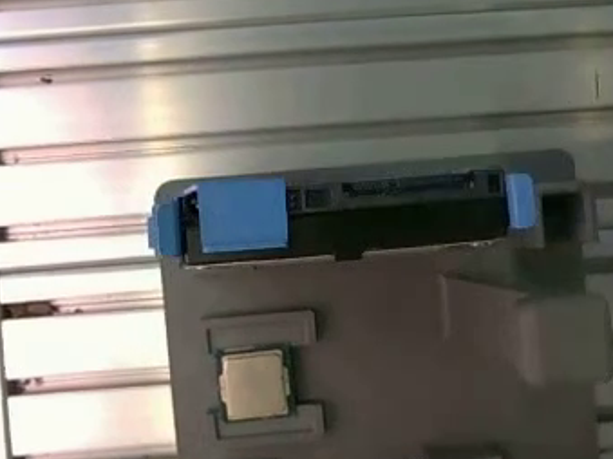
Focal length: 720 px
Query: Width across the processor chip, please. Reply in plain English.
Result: Probably around 0.033 meters.
